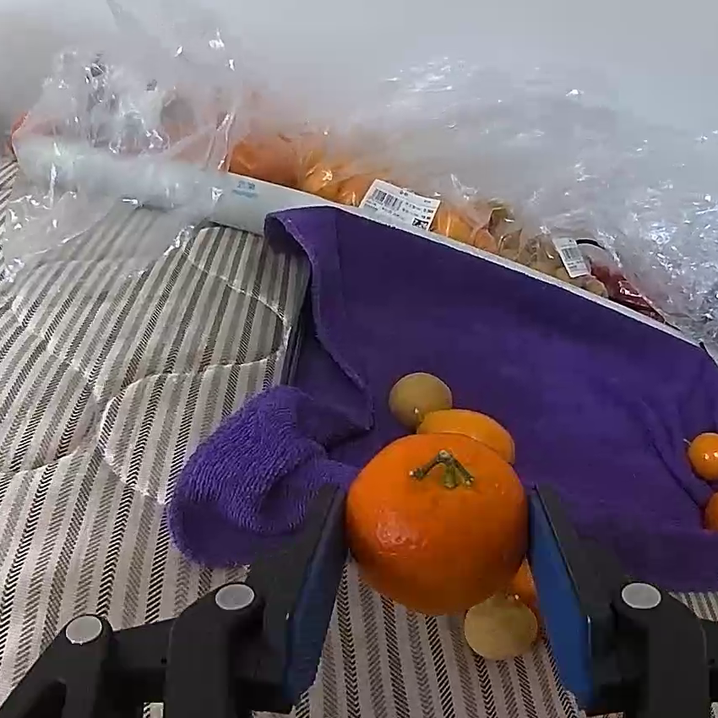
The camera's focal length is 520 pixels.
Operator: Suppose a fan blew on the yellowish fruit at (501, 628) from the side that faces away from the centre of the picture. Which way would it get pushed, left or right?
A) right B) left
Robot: B) left
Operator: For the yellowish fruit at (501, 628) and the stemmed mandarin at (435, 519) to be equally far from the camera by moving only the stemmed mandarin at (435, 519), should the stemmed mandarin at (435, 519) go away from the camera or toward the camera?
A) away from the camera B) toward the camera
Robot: A) away from the camera
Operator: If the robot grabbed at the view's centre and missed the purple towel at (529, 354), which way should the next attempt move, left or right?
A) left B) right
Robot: B) right
